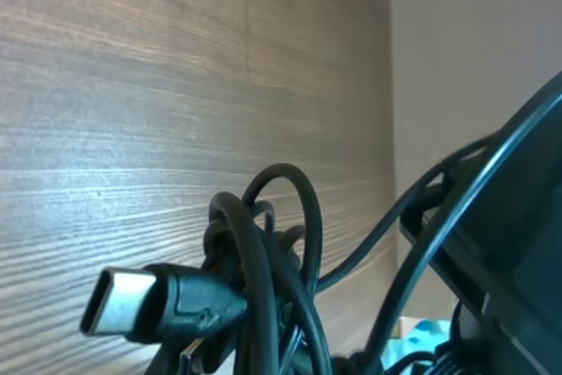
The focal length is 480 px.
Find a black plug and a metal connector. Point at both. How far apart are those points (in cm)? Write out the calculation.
Black plug: at (162, 303), depth ~ 8.7 cm
Metal connector: at (124, 286), depth ~ 8.3 cm
Difference across the image ~ 0.7 cm
Depth difference = 8.7 - 8.3 = 0.4 cm
Distance = sqrt(difference across the image**2 + depth difference**2) = sqrt(0.7**2 + 0.4**2) = 0.8 cm
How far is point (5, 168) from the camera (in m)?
0.282
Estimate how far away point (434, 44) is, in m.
0.825
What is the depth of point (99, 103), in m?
0.336
